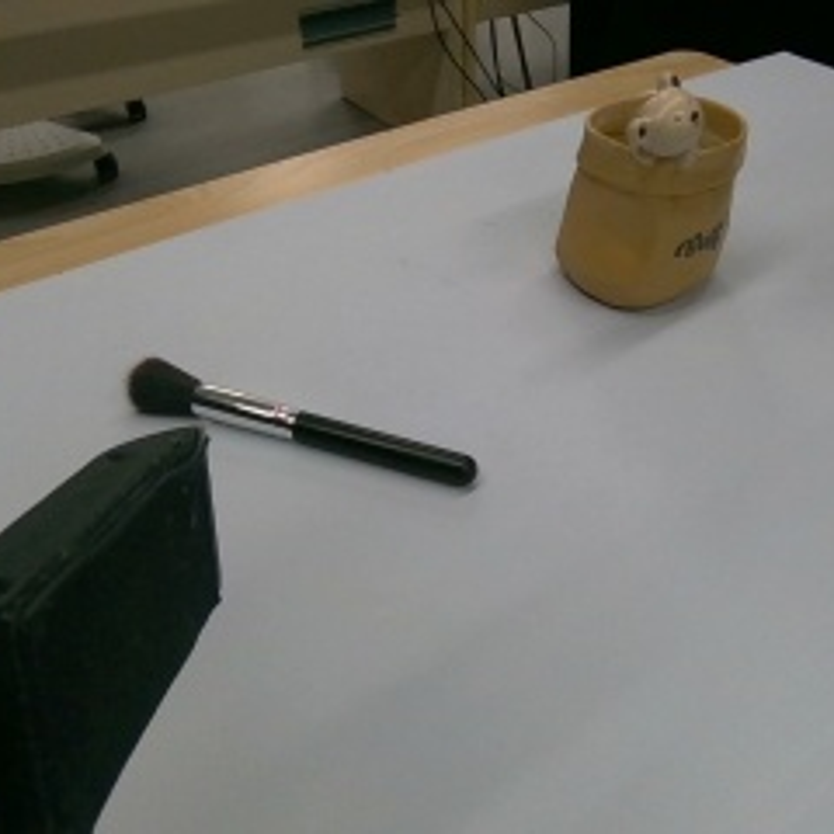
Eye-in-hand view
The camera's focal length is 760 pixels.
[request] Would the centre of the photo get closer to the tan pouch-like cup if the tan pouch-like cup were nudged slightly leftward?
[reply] yes
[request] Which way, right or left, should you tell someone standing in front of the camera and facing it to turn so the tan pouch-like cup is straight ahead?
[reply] left
